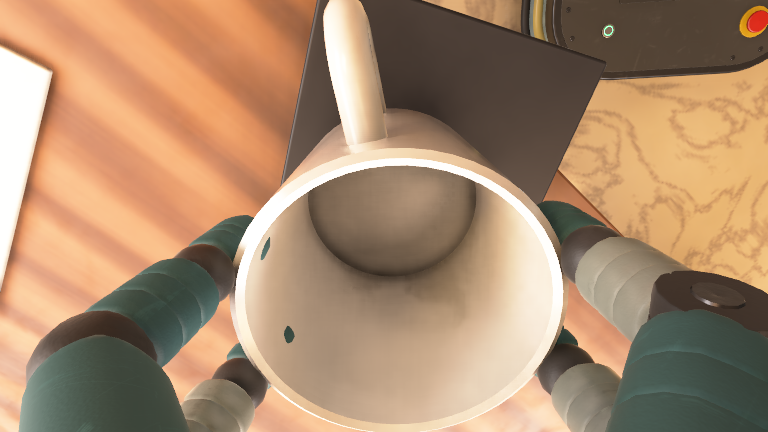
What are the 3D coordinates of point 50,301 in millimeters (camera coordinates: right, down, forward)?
(-239, 61, 283)

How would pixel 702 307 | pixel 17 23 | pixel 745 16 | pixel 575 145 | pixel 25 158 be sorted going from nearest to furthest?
pixel 702 307 → pixel 17 23 → pixel 25 158 → pixel 745 16 → pixel 575 145

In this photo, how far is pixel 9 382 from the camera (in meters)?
0.31

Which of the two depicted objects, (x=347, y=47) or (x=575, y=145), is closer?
(x=347, y=47)

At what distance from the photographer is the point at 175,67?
224mm

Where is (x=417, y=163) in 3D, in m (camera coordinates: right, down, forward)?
(0.008, -0.012, 0.090)

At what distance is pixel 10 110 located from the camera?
0.745ft

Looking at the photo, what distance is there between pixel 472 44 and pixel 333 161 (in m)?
0.13

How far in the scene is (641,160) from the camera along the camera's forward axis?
1006mm

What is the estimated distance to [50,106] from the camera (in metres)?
0.23

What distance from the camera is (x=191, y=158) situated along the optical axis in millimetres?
244

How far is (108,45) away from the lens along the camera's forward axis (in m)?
0.22

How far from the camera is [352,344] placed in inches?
5.87

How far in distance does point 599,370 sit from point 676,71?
0.80 metres

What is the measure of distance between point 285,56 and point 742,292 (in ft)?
0.72

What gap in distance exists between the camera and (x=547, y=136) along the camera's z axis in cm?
20.2

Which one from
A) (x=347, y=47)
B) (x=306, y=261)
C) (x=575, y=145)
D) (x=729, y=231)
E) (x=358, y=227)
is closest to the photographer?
(x=347, y=47)

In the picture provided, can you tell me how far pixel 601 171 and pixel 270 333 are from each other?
1.09m

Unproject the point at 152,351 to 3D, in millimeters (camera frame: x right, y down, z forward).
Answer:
(-43, 25, 73)

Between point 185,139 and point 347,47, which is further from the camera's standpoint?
point 185,139

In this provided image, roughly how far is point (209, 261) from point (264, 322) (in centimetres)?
3.2

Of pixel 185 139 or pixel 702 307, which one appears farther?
pixel 185 139

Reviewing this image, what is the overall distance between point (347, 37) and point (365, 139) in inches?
0.93
